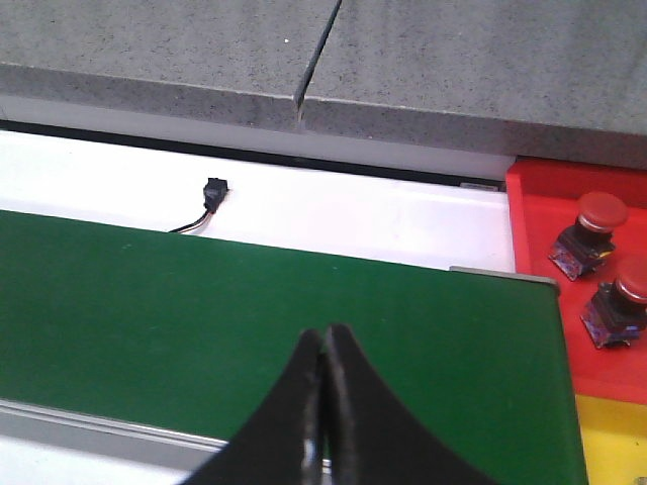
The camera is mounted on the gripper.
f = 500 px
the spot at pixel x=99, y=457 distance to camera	35 cm
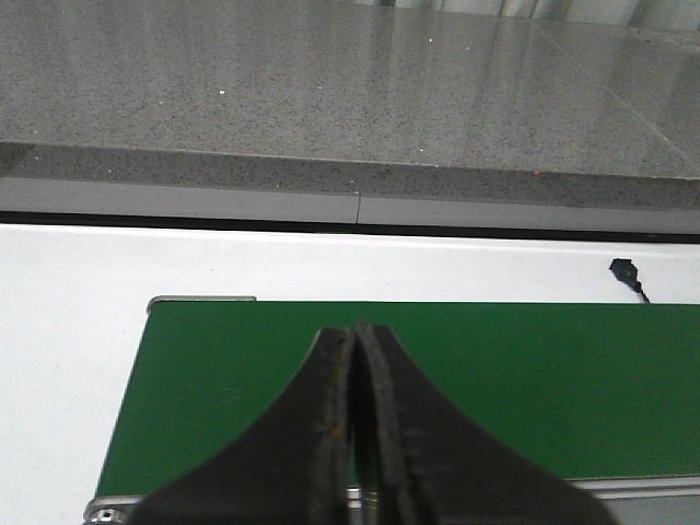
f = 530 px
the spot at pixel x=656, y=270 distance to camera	61 cm
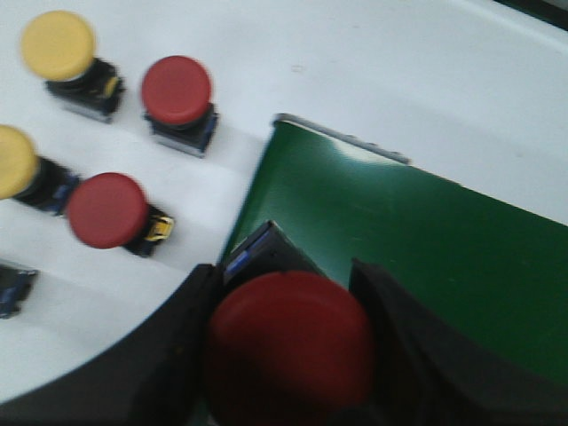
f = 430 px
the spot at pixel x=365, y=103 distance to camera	32 cm
